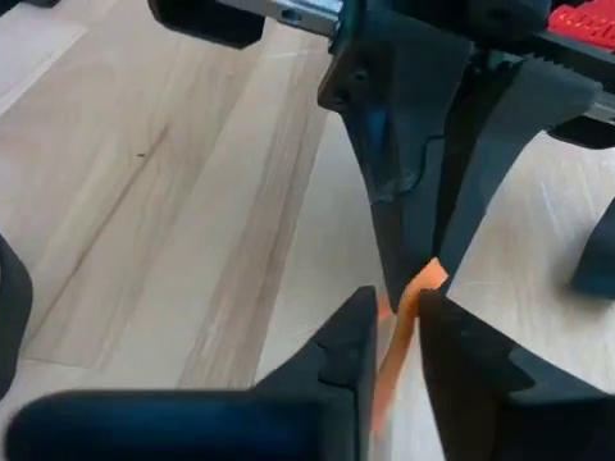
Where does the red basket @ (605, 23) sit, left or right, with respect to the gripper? Right
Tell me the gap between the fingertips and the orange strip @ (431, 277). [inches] About 0.4 in
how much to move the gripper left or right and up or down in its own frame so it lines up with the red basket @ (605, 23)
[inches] Right by 6.2 in, up by 3.6 in
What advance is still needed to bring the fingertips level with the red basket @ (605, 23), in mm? About 221 mm
